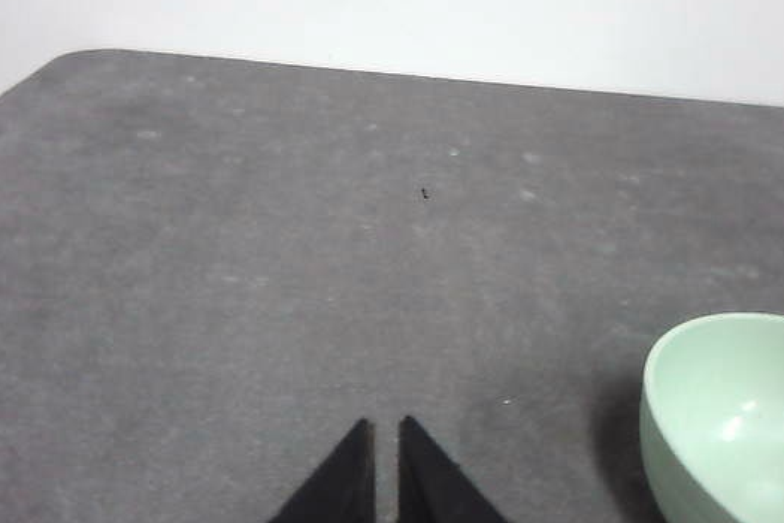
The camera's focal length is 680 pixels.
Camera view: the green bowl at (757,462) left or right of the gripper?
right
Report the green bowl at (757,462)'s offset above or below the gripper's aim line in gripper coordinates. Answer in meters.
0.096 down
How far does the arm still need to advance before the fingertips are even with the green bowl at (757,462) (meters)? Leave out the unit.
0.127
